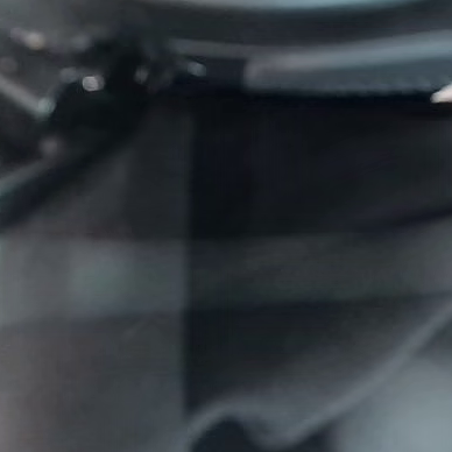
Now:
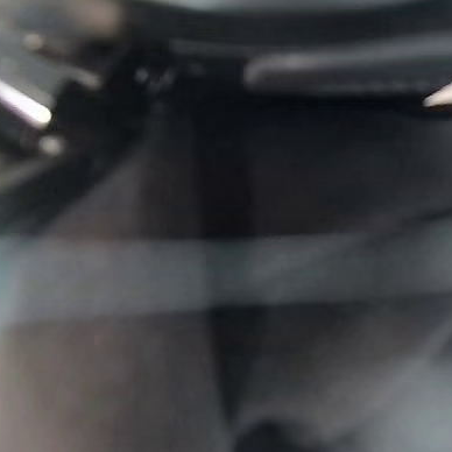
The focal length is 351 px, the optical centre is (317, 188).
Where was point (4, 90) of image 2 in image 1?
moved
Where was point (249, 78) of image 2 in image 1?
moved
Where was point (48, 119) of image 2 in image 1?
moved
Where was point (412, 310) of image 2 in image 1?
moved
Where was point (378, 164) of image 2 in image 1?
moved
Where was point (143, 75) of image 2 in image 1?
on the gripper
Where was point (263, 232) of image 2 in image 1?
moved
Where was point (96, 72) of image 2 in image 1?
on the gripper
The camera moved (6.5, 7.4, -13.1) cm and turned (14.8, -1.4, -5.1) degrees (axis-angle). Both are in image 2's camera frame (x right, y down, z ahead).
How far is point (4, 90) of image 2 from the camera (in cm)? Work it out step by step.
Same point in image 1: it moved, so can't triangulate
Depth by eye ≈ 5.6 cm
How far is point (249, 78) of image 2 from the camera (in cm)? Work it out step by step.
Same point in image 1: it moved, so can't triangulate
Depth by eye ≈ 7.3 cm
